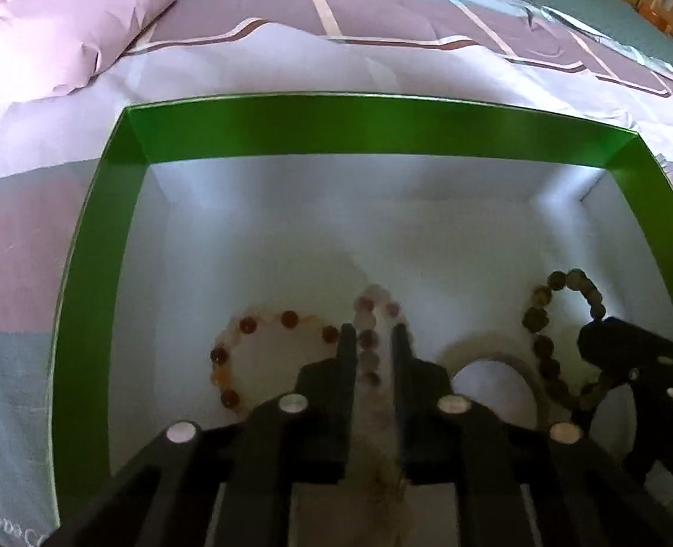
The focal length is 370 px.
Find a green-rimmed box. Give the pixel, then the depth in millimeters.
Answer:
(385, 132), 149 millimeters

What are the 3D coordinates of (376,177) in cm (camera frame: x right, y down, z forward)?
(2.0, -4.7, 17.4)

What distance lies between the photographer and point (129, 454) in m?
0.108

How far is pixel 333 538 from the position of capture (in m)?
0.120

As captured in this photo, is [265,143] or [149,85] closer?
[265,143]

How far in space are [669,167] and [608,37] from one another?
0.338 metres

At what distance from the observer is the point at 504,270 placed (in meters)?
0.182

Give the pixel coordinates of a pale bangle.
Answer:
[497,360]

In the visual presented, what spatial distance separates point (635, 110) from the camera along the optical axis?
1.002 ft

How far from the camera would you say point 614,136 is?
154 millimetres

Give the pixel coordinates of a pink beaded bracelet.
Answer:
(372, 310)

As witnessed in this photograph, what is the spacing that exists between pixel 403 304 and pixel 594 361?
93 mm

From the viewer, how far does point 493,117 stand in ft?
0.473

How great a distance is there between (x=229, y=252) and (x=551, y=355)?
6.73 inches

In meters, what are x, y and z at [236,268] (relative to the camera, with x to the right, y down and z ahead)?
(-0.048, -0.002, 0.171)

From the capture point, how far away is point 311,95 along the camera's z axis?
13.0 cm

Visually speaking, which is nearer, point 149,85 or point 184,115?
point 184,115

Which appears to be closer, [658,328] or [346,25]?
[658,328]

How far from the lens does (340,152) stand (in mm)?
158

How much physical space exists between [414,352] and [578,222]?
0.149m
